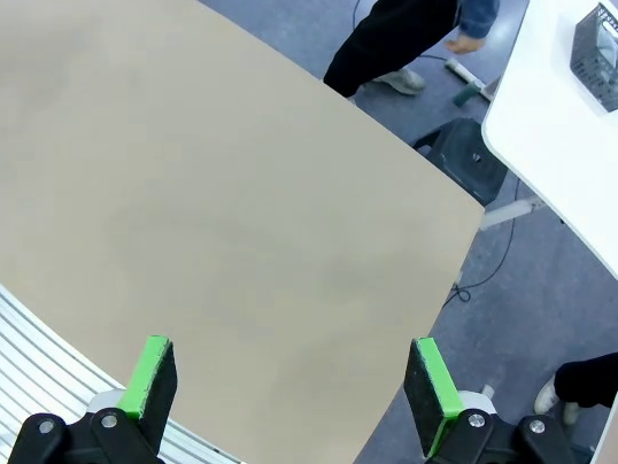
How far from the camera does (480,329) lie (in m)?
1.749

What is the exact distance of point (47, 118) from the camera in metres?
0.569

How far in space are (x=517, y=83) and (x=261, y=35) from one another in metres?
1.218

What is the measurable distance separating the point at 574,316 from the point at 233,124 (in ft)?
6.977

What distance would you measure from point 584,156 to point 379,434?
1.275 metres

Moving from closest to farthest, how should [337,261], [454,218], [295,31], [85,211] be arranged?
[85,211]
[337,261]
[454,218]
[295,31]

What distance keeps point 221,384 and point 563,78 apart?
1.120 metres

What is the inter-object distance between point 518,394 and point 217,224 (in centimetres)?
180.6

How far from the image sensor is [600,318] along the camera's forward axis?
1.980 m

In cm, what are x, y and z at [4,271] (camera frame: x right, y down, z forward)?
(-46.2, 6.3, 50.8)

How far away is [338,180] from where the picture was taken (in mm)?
683

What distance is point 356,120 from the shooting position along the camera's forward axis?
71.9 cm

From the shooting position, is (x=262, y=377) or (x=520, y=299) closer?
(x=262, y=377)

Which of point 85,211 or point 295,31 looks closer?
point 85,211

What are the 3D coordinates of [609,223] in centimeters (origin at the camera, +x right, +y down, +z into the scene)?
(78.9, -1.8, 88.9)

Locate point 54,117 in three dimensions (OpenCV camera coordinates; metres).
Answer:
(-0.416, -0.186, 0.573)

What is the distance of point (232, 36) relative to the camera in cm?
68.9

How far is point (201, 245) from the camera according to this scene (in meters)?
0.602

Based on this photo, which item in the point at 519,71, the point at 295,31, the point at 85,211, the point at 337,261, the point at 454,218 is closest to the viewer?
the point at 85,211

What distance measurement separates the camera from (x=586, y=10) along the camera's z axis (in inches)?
43.06

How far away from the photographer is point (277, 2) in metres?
1.774

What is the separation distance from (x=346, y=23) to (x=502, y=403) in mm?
1979

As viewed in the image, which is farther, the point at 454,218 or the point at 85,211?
the point at 454,218
